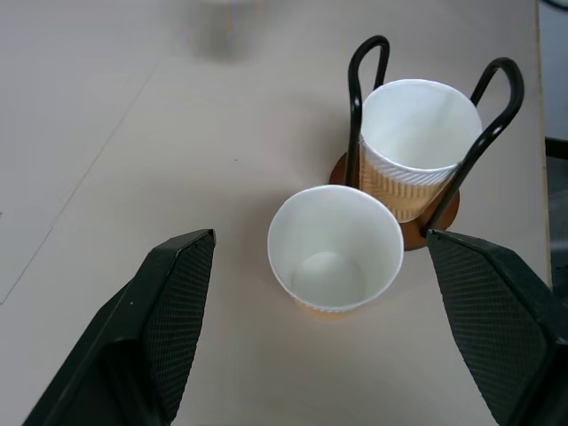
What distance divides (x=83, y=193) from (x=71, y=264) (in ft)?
0.233

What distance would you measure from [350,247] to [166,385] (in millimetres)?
205

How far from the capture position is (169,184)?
0.326 m

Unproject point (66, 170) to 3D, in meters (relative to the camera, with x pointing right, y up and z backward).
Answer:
(-0.219, 0.043, -0.348)

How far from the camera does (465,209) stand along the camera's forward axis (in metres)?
0.288

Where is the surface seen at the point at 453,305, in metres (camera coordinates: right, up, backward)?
(0.043, -0.024, -0.090)

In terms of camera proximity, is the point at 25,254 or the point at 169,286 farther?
the point at 25,254

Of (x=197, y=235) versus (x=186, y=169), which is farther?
(x=186, y=169)

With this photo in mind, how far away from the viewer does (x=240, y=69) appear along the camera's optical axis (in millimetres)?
384

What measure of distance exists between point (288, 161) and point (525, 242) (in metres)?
0.205

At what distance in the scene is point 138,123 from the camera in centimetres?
36.5

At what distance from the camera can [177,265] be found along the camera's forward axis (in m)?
0.074

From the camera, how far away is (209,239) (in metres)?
0.100

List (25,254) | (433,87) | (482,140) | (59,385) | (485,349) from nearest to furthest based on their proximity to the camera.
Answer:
(59,385) → (485,349) → (482,140) → (433,87) → (25,254)

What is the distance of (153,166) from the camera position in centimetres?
33.8

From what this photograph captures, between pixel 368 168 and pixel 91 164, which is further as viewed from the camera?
pixel 91 164

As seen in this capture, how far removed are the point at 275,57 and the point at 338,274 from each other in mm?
256

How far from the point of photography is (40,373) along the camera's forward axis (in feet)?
0.873

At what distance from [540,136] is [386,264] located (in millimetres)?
214

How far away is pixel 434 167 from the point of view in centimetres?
26.6

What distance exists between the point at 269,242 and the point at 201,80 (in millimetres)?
254

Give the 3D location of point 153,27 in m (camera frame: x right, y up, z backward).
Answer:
(-0.163, 0.232, -0.433)

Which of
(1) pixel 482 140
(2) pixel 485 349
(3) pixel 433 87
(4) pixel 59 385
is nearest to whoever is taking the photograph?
(4) pixel 59 385
